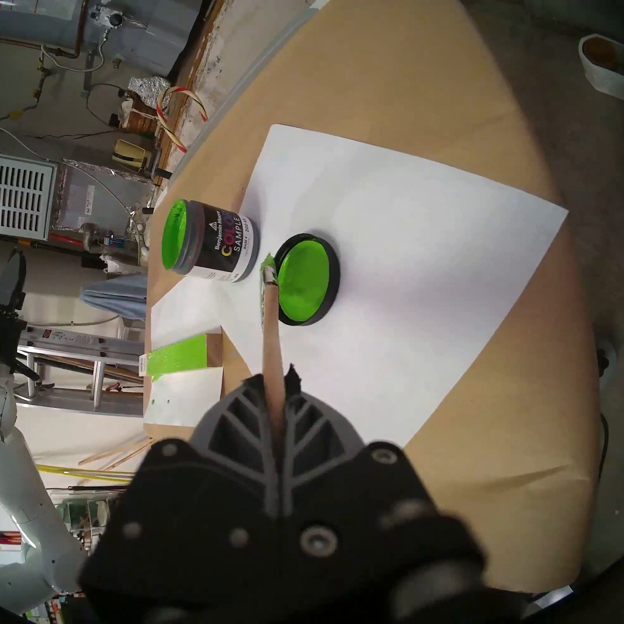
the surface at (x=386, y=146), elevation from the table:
0.0 cm.
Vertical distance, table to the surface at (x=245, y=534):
13.6 cm.
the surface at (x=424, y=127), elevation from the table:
0.0 cm.
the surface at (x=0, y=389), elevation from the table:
24.7 cm.
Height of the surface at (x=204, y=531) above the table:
14.1 cm.
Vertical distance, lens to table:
16.7 cm.
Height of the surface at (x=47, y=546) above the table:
18.9 cm.
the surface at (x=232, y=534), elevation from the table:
13.7 cm.
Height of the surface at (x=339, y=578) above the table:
12.8 cm.
